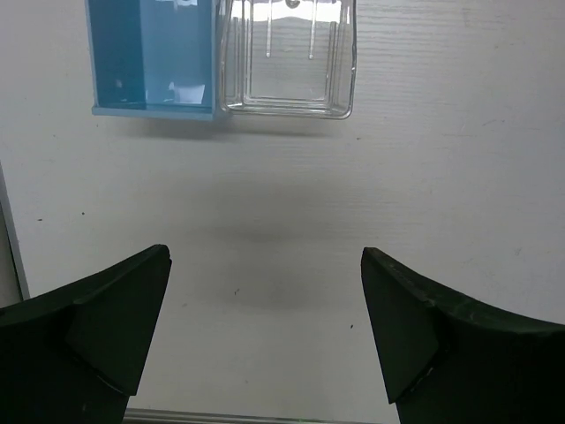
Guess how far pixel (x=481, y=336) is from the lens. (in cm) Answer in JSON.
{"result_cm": 6}
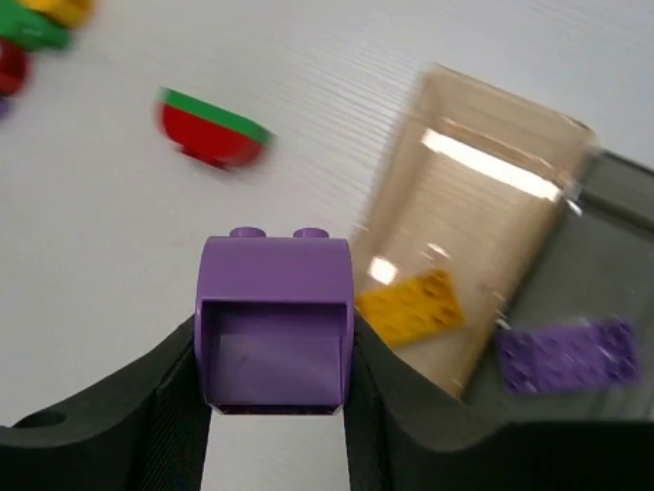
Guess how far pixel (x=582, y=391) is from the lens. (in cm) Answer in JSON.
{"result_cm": 30}
